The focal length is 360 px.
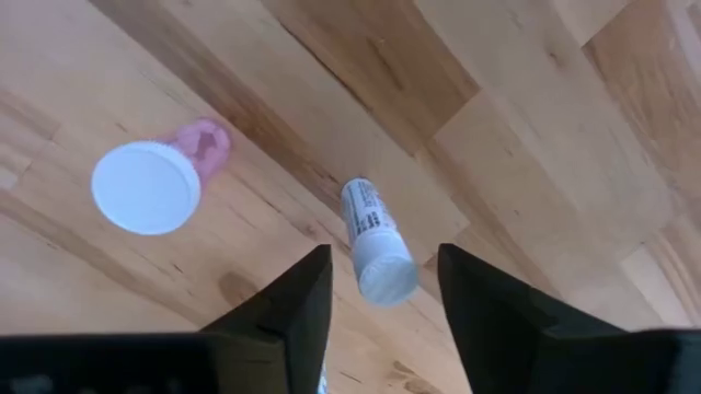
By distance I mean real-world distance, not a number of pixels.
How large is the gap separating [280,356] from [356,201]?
92 millimetres

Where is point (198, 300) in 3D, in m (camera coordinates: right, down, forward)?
(-0.082, 0.054, 0.181)

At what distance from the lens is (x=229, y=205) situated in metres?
0.17

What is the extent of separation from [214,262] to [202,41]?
3.98 inches

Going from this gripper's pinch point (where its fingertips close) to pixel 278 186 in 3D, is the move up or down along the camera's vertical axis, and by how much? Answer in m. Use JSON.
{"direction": "up", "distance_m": 0.023}

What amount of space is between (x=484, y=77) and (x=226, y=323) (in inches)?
5.86

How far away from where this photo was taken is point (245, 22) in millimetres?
139

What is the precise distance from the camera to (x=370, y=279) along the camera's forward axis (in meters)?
0.10

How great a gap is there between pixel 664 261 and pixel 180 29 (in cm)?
29.0

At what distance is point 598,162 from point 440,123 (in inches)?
3.60

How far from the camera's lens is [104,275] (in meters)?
0.17

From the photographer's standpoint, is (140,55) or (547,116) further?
(547,116)

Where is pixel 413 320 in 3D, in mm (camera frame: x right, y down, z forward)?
(32, 72, 206)

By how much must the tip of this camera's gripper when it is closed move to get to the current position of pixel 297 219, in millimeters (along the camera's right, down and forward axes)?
(-40, -7, 64)

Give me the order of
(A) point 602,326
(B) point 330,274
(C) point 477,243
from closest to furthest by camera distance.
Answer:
1. (A) point 602,326
2. (B) point 330,274
3. (C) point 477,243

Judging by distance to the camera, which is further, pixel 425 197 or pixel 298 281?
pixel 425 197

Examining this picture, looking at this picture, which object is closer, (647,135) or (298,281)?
(298,281)

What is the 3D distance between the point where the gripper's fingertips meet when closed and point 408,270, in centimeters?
0.7

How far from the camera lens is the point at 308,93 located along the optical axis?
152 mm

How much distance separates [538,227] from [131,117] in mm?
205

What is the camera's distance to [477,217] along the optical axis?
18.6 cm

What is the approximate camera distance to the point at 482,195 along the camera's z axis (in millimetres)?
182

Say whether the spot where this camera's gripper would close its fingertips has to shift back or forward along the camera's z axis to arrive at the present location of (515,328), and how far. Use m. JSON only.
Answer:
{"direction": "back", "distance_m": 0.045}

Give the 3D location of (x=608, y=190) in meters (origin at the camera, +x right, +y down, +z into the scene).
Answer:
(0.137, -0.003, 0.192)

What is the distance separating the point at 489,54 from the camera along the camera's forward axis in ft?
0.52

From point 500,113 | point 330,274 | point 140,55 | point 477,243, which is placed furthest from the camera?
point 477,243

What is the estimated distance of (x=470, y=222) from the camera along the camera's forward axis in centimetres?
18.7
